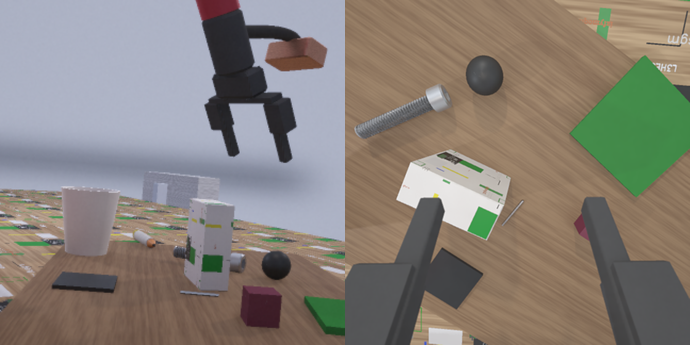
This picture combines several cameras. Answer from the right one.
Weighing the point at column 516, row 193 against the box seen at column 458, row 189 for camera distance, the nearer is the box seen at column 458, row 189.
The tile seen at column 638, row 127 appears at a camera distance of twenty-four centimetres.
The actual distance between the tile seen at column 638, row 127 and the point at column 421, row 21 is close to twenty-five centimetres.
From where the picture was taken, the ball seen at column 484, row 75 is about twenty-one centimetres away.
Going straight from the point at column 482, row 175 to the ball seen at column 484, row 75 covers nine centimetres.
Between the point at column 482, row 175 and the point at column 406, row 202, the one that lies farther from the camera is the point at column 482, row 175.
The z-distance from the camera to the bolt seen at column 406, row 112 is twenty-three centimetres.
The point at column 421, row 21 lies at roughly twenty-three centimetres from the camera.
